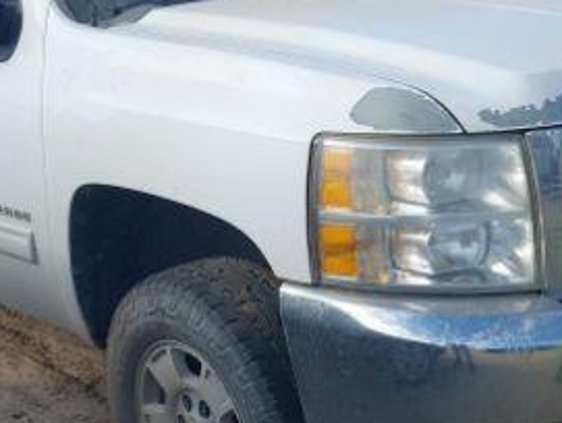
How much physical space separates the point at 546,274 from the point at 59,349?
2816 millimetres

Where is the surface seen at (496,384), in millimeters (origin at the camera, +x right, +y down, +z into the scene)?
(424, 342, 2174)

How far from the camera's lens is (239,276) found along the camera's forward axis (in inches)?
107

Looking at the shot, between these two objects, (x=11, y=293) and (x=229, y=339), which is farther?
(x=11, y=293)

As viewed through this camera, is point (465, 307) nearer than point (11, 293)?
Yes

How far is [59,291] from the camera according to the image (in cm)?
325

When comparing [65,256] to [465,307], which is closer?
[465,307]

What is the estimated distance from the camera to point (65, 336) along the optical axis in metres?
4.74

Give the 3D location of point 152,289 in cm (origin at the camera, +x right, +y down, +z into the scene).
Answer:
(-33, 20, 282)

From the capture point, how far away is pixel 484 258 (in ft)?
7.35

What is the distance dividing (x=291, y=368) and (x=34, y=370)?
2.13 metres

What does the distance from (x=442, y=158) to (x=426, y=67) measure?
23 centimetres

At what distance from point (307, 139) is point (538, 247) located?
1.71ft

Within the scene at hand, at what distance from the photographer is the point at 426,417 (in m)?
2.23

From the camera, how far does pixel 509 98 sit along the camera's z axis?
7.33 feet

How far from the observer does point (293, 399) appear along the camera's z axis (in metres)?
2.54

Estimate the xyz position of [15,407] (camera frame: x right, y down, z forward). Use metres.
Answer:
(-0.99, 0.73, 4.04)

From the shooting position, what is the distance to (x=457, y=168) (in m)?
2.22

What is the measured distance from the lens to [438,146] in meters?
2.22

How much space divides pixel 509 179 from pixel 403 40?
451mm

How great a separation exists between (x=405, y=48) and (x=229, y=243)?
33.0 inches
